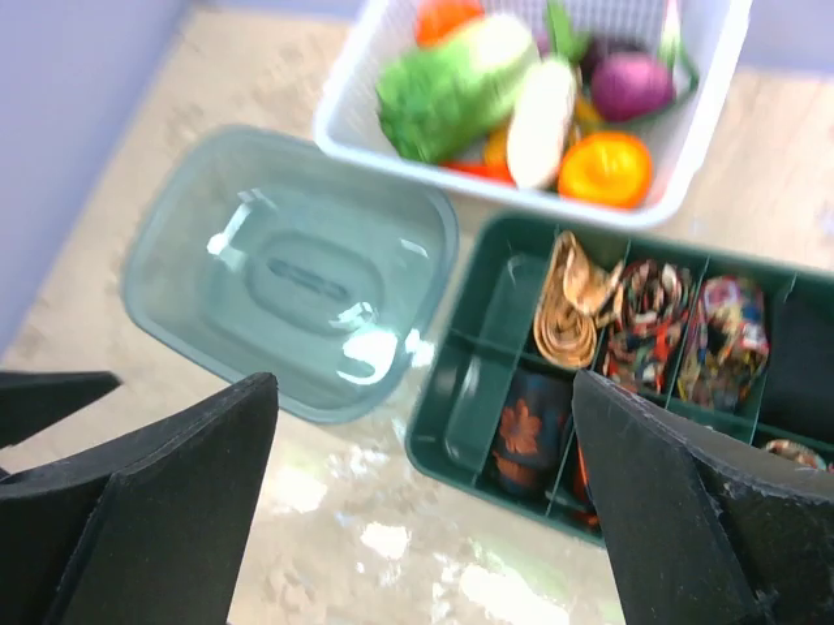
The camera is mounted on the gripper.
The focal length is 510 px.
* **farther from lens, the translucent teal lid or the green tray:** The translucent teal lid.
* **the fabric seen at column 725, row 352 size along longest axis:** 10.6 cm.
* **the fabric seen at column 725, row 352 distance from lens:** 37.1 cm.
